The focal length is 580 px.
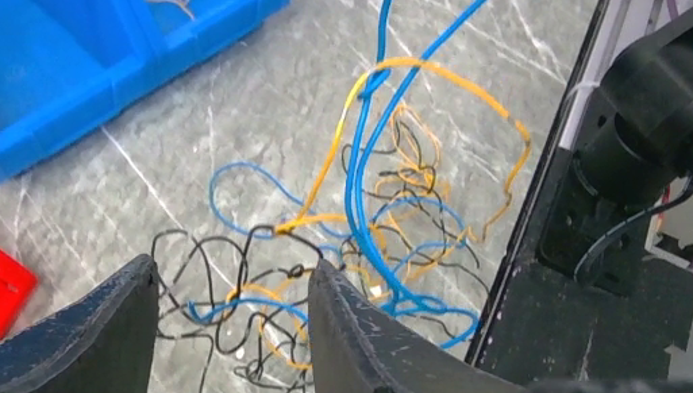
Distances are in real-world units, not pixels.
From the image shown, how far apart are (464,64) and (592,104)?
0.12 metres

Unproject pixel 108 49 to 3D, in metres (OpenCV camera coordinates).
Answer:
(-0.197, -0.122, 0.460)

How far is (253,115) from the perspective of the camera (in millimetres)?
492

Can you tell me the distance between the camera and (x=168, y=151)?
0.46 meters

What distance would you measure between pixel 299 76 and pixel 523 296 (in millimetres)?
260

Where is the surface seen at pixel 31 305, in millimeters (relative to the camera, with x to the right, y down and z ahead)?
(-216, 75, 372)

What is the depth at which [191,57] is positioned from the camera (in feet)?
1.54

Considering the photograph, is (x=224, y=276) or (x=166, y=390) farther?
(x=224, y=276)

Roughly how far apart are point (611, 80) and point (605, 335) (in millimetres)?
174

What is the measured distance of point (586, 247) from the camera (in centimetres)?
46.1

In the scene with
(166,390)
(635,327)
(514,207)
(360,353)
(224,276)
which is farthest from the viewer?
(514,207)

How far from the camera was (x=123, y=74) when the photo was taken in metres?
0.42

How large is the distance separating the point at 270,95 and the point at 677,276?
343 millimetres

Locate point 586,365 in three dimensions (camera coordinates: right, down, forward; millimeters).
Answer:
(158, 113, 415)

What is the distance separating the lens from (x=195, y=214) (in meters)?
0.43

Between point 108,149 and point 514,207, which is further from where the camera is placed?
point 514,207

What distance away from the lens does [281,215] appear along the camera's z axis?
0.44 metres

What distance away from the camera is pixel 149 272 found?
128mm

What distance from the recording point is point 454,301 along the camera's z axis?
16.94 inches

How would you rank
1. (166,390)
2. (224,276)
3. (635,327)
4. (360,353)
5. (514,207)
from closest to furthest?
(360,353) < (166,390) < (224,276) < (635,327) < (514,207)

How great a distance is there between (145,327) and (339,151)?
1.206 ft

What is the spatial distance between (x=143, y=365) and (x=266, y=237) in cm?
30.9

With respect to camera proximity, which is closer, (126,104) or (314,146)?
(126,104)
